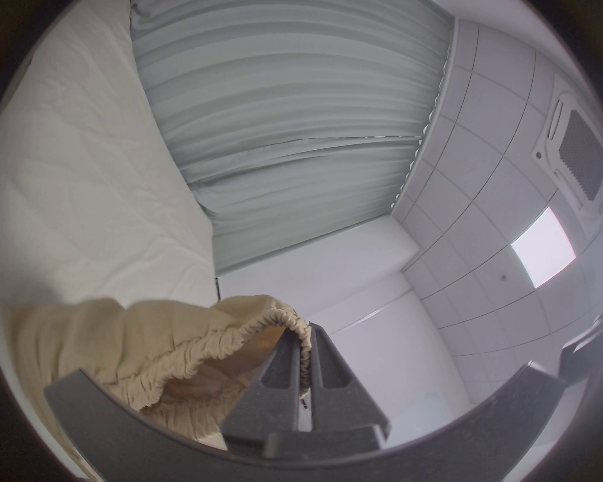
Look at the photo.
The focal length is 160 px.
Query: Please identify which of pixel (372, 360) and pixel (167, 226) is nearest the camera.
Result: pixel (167, 226)
Query: Please identify which of pixel (285, 236) and pixel (374, 208) is nearest the camera.
Result: pixel (285, 236)
Query: Please identify which of pixel (285, 162) and pixel (367, 271) is nearest the camera.
Result: pixel (285, 162)
Query: Could you estimate how far pixel (430, 280) is from the camera?
Result: 2.17m
Query: Give me the direct distance from pixel (367, 271) to pixel (374, 208).
Result: 0.95m
Query: Checking: how far is pixel (372, 360) from pixel (430, 280)?
Result: 1.56m
Query: If you measured straight from pixel (285, 162) to pixel (167, 226) with a ruler, what would you get?
Result: 1.01m
